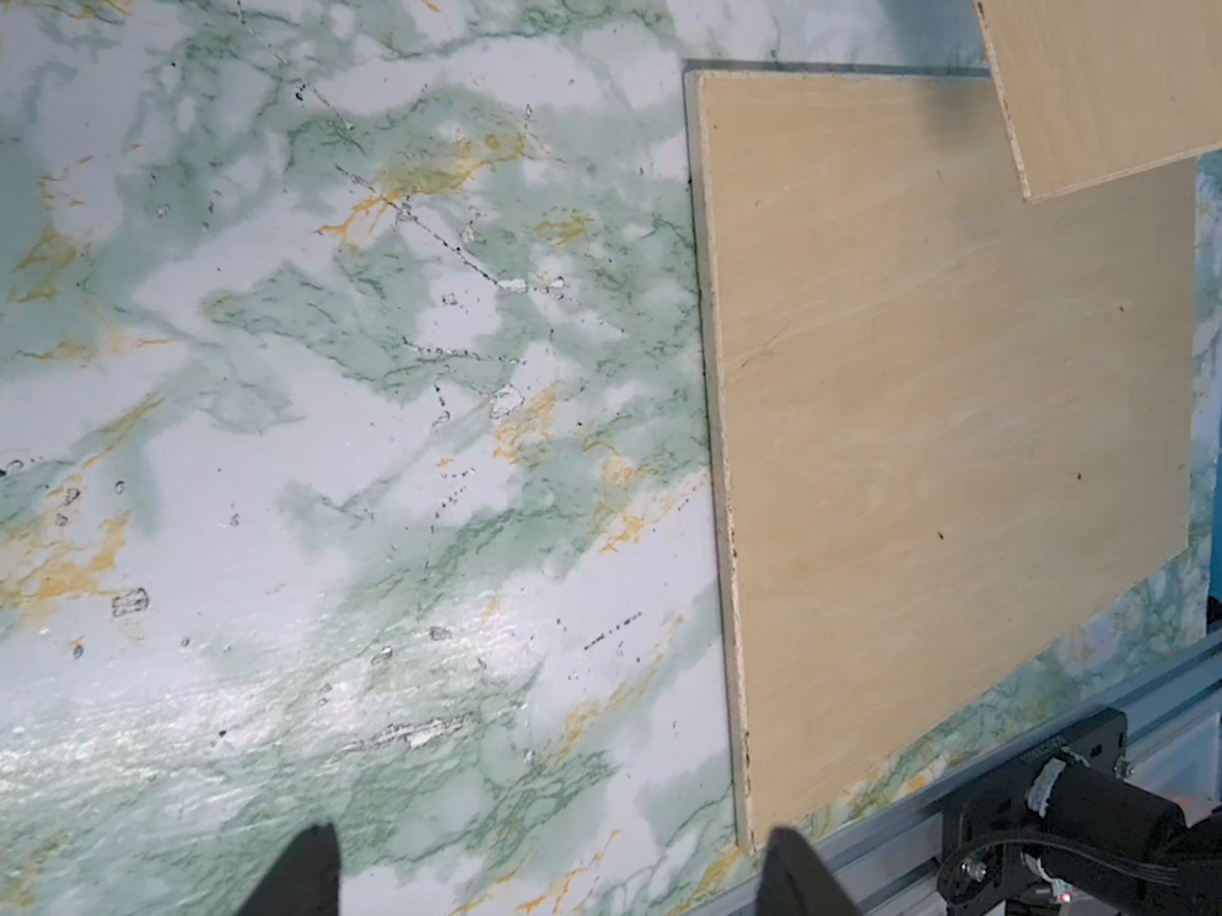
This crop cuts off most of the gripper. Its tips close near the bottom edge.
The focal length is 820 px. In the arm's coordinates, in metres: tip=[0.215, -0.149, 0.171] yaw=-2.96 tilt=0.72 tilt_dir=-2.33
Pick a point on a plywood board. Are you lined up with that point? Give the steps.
Plywood board: pixel (947, 337)
Spot straight below the gripper: (197, 575)
Offset right in the picture ~ 0.352 m
Offset up in the picture ~ 0.061 m
Picture right, in the arm's axes = (cos(yaw), sin(yaw)) = (cos(-2.96), sin(-2.96)) = (-0.984, -0.181)
Picture up, in the arm's axes = (-sin(yaw), cos(yaw)) = (0.181, -0.984)
Move = offset right * picture right + offset up * picture up = 0.352 * (-0.984, -0.181) + 0.061 * (0.181, -0.984) = (-0.335, -0.124) m
Target = tip + move = (0.215, -0.149) + (-0.335, -0.124) = (-0.120, -0.273) m
Length of the move = sqrt((-0.335)**2 + (-0.124)**2) = 0.357 m
Lined up (within 0.02 m)? 0.357 >= 0.02, so no
